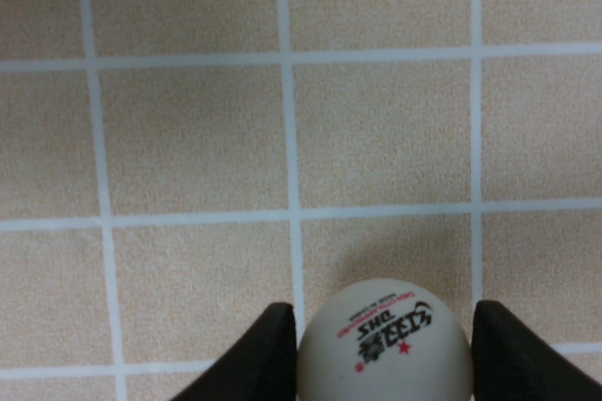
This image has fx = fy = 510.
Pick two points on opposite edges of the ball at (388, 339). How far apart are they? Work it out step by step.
Physical size ≈ 3.5 cm
Edges: (301, 339), (467, 339)
Size in the image = 467 − 301 = 166 px
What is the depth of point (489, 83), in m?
0.132
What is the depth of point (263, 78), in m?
0.130
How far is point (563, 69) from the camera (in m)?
0.132
